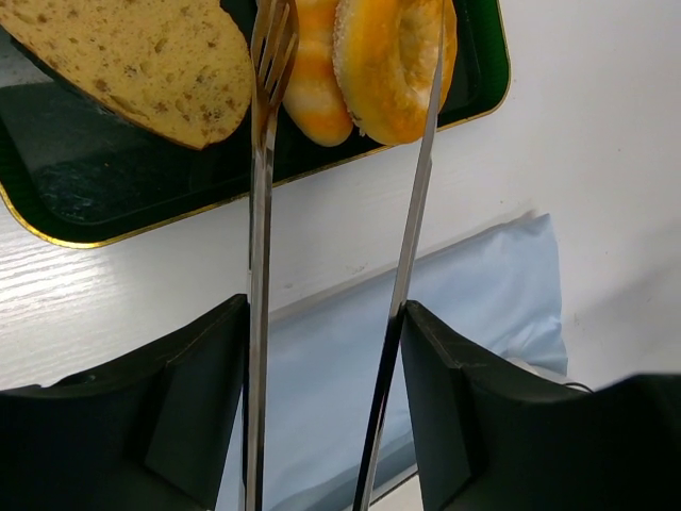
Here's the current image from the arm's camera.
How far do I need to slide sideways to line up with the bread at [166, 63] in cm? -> 8 cm left
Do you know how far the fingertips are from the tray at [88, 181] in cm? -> 15 cm
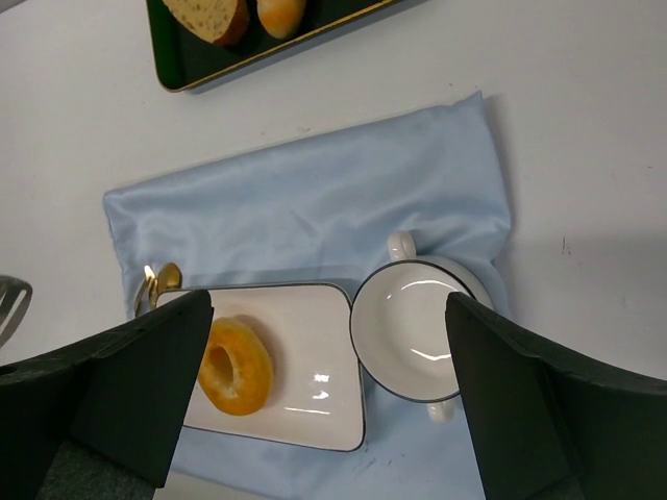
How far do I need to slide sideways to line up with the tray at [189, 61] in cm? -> 17 cm left
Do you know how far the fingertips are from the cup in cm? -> 21 cm
